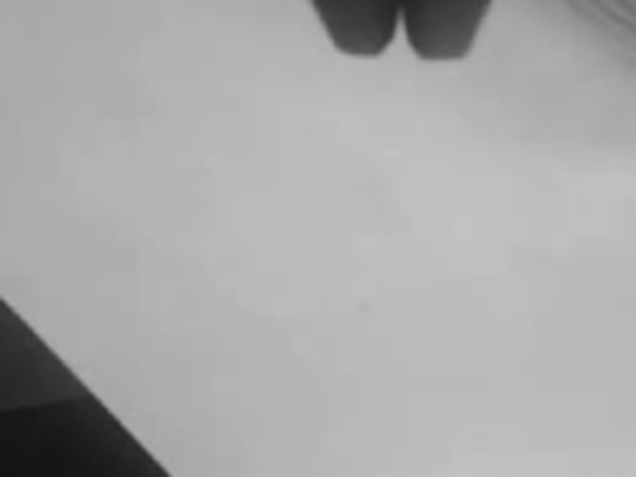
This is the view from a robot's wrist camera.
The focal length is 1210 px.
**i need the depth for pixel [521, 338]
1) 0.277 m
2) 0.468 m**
2)

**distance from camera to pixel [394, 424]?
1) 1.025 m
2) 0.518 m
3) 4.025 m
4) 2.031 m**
2)

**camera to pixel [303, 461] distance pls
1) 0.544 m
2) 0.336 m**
1)

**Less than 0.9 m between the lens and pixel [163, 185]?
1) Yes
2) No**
1)

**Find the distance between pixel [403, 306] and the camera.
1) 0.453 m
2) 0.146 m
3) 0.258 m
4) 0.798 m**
1)

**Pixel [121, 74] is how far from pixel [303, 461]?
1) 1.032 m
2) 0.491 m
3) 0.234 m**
3)

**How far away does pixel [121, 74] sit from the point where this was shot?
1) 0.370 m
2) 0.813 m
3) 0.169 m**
1)

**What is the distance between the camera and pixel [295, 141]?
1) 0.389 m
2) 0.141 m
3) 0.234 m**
1)

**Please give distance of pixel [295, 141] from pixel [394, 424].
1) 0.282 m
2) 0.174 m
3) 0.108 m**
2)

